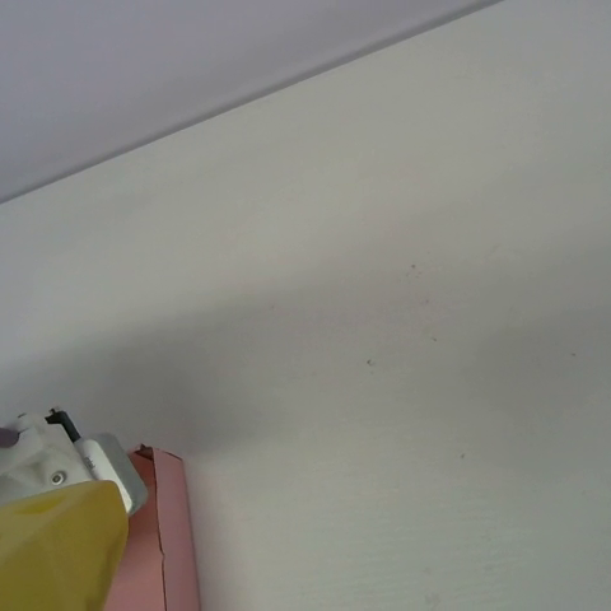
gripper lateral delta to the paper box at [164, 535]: 0.114 meters left
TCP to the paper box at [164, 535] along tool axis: 0.127 meters
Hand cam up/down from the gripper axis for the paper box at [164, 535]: Down
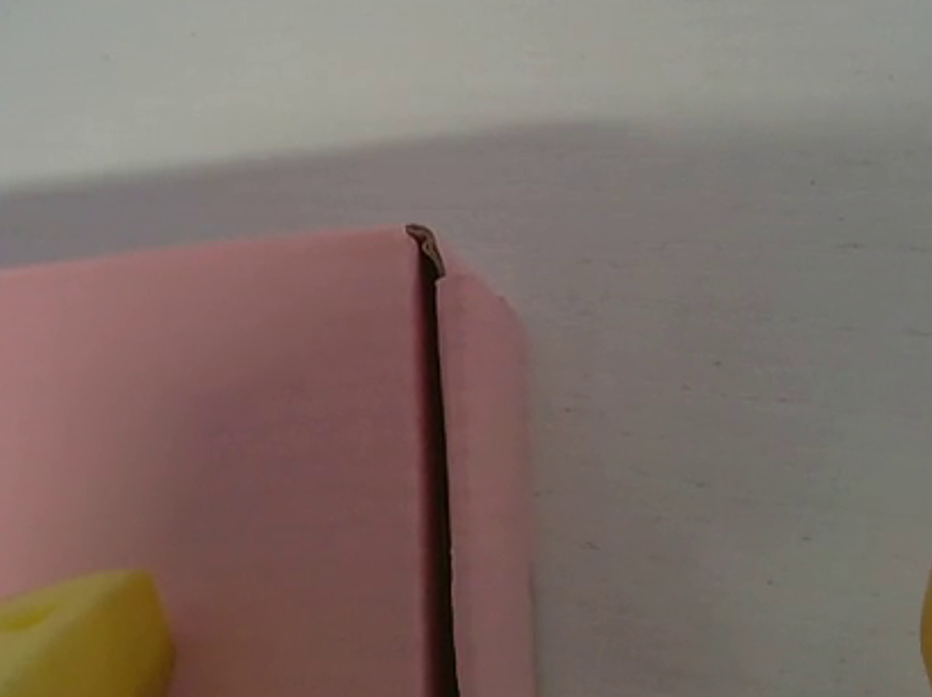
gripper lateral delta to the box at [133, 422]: 0.048 meters left
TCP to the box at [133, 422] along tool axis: 0.018 meters
